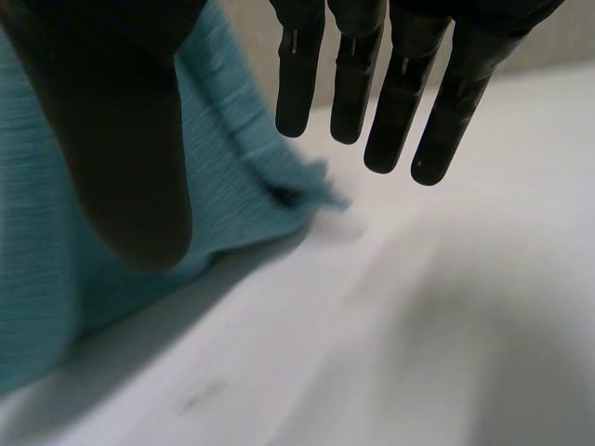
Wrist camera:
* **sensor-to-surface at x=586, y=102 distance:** 0.439 meters
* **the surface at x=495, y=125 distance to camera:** 0.456 meters
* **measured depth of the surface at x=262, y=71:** 0.887 meters
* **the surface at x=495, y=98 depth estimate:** 0.538 meters
